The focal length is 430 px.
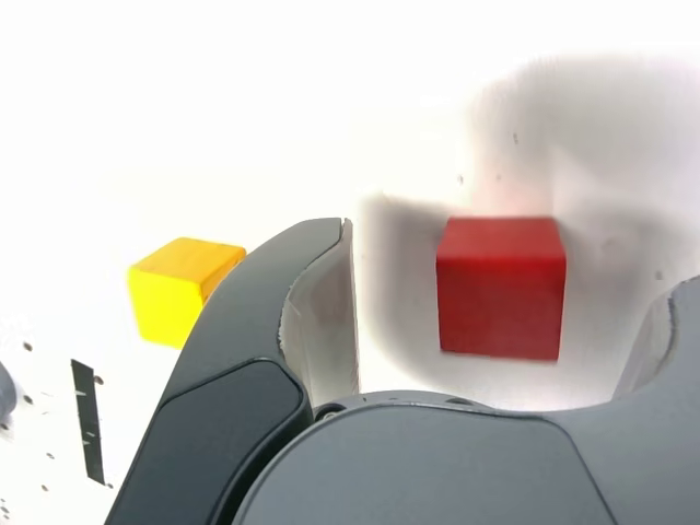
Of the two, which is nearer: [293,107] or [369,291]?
[293,107]

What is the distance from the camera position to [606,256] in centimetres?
16.4

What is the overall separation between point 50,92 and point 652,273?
285 mm

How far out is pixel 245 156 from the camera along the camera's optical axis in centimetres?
19.3

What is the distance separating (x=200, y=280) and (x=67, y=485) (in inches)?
14.29

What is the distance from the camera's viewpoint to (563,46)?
0.139m

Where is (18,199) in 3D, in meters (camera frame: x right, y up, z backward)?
(-0.198, 0.038, -0.254)

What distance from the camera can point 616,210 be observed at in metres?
0.156

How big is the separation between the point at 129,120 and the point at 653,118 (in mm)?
218

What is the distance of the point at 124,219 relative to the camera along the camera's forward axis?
234mm

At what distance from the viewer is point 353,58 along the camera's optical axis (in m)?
0.161

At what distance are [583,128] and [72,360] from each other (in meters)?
0.348

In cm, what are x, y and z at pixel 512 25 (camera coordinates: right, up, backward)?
(5.5, 7.9, -14.1)

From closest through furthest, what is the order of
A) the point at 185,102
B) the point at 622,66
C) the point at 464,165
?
the point at 622,66 → the point at 464,165 → the point at 185,102

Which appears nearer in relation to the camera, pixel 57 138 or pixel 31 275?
pixel 57 138

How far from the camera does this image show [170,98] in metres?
0.193

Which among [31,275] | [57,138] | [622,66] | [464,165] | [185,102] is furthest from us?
[31,275]

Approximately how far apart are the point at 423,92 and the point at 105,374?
0.288 meters

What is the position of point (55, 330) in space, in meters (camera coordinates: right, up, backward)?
(-0.208, -0.048, -0.301)

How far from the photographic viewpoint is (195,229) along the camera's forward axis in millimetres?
221

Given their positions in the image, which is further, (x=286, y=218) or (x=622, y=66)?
(x=286, y=218)

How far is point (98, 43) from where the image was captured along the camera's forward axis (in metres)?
0.192

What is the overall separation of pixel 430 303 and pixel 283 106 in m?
0.108
